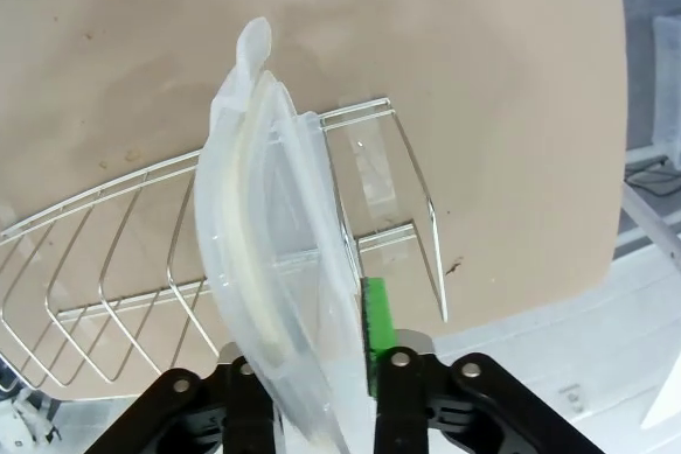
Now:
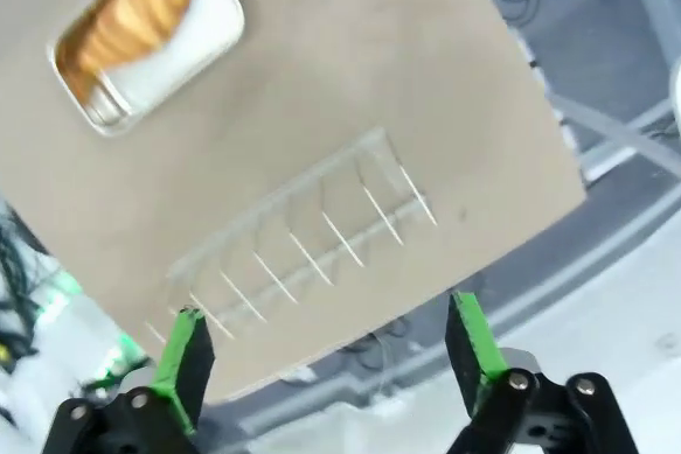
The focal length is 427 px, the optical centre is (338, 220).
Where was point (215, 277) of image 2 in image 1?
[62, 261]
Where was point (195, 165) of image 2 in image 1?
[55, 81]
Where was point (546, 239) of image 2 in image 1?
hidden
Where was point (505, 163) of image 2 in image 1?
[542, 213]
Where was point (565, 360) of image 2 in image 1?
hidden
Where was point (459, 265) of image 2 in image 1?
[423, 327]
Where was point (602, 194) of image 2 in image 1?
hidden
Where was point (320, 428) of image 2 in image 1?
hidden
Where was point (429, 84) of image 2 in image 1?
[490, 59]
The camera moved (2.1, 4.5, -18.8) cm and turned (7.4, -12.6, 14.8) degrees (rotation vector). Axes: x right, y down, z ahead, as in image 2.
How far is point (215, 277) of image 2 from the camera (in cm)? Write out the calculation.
Match in image 1: (62, 261)
Lens distortion: too large to triangulate
Depth by eye ≈ 48.8 cm
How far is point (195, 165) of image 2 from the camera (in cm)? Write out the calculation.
Match in image 1: (55, 81)
Lens distortion: too large to triangulate
Depth by eye ≈ 43.1 cm
